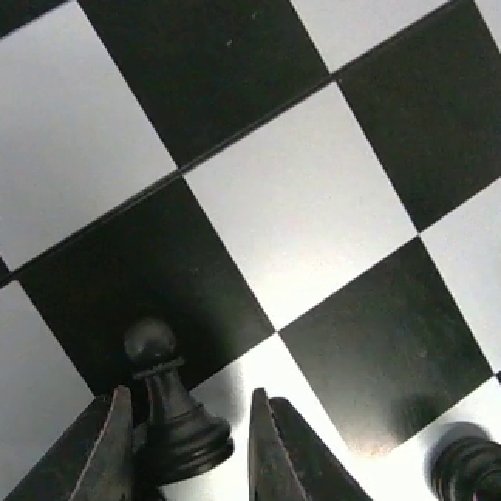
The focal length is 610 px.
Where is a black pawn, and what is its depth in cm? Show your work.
Position in the image: (189, 443)
Endpoints: (159, 321), (191, 477)
Size in the image = √((191 - 159)² + (477 - 321)²) = 159 px
Actual size ≈ 2.4 cm
Distance = focal length · actual size / size in the image = 610 · 2.4 / 159 = 9.2 cm
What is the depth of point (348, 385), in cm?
10.8
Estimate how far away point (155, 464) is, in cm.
8.9
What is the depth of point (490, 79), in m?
0.111
